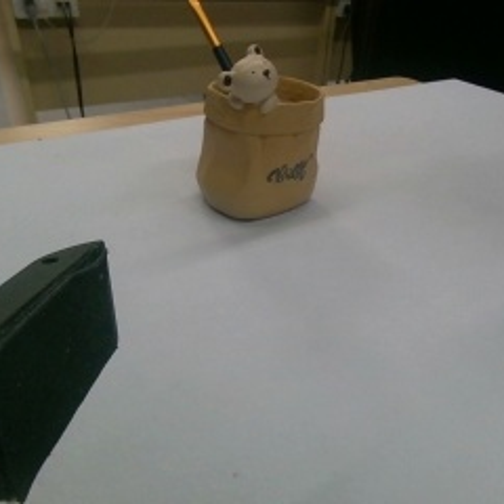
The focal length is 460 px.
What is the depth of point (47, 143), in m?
0.387
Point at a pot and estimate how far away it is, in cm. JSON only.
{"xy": [259, 148], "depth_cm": 27.8}
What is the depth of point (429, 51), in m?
1.370
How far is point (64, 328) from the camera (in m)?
0.075
